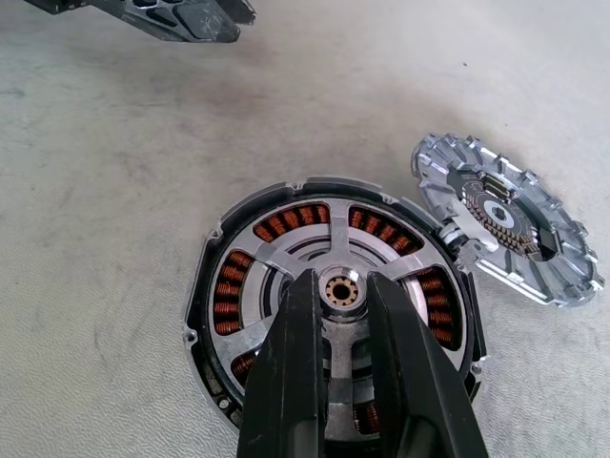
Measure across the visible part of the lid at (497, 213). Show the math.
Physical size ≈ 8.3 cm
Edges: (413, 152), (599, 289)
Size in the image = √((599 − 413)² + (289 − 152)²) = 231 px
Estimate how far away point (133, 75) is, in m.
0.187
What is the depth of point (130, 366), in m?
0.110
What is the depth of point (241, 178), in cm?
15.8
